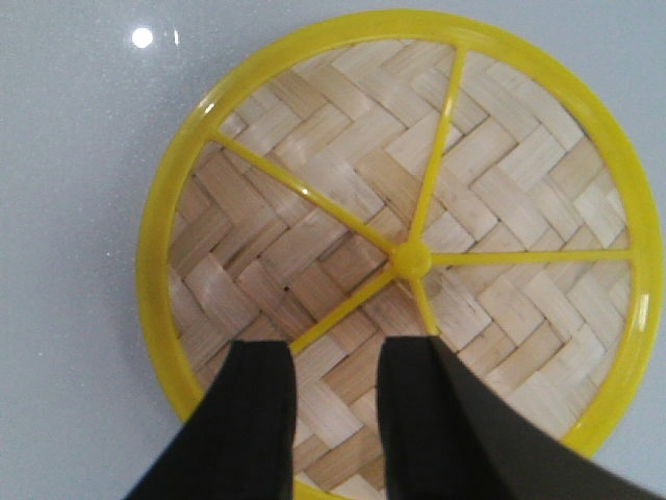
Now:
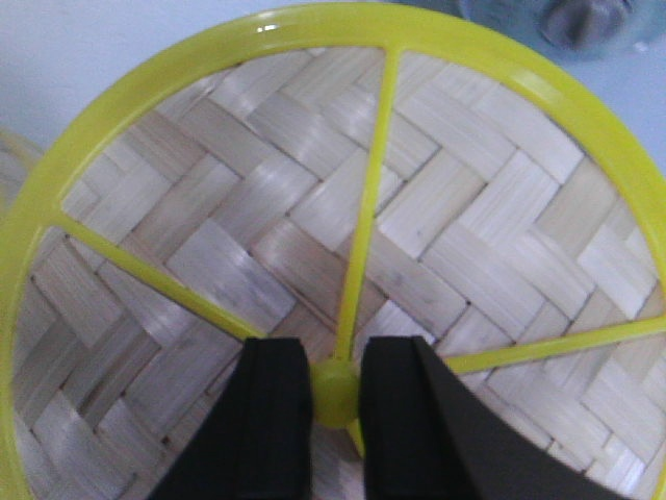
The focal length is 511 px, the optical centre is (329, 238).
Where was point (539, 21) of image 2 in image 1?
out of view
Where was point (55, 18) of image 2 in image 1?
out of view
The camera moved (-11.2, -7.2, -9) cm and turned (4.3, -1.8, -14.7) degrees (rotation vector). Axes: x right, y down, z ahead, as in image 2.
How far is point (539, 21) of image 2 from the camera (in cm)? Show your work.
Match in image 1: out of view, so can't triangulate
Depth by eye ~ 27.4 cm
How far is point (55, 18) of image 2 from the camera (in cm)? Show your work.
Match in image 1: out of view, so can't triangulate
Depth by eye ~ 35.2 cm
